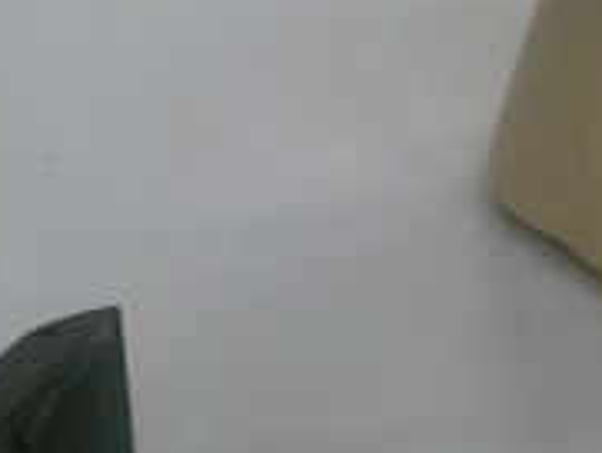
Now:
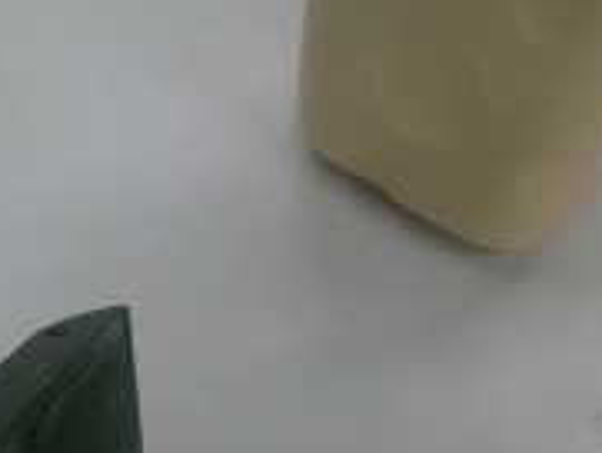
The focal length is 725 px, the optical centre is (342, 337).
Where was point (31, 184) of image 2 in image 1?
[218, 225]
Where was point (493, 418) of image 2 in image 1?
out of view
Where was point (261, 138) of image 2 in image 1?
[440, 188]
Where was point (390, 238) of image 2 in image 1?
[576, 299]
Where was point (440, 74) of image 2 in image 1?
out of view
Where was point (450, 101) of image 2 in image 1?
out of view
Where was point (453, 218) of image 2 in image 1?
out of view
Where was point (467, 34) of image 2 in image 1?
out of view
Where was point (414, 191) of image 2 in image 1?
out of view
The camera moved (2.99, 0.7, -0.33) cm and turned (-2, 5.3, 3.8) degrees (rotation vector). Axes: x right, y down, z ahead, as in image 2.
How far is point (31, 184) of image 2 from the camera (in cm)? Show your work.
Match in image 1: (218, 225)
Lens distortion: small
Without the rotation = (218, 225) rotated by (2, -5.3, -3.8) degrees = (138, 207)
Parallax in x = 138 - 31 = 107 px
Pixels from centre = 138 - 342 = -204 px
Depth = (focal length * move right - pixels from centre * move ahead) / parallax = (725 * 2.99 - (-204) * (-0.33)) / 107 = (2167.75 - 67.32) / 107 = 2100.43 / 107 = 19.6 cm
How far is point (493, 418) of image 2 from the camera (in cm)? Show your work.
Match in image 1: out of view, so can't triangulate
Depth by eye ≈ 17.5 cm
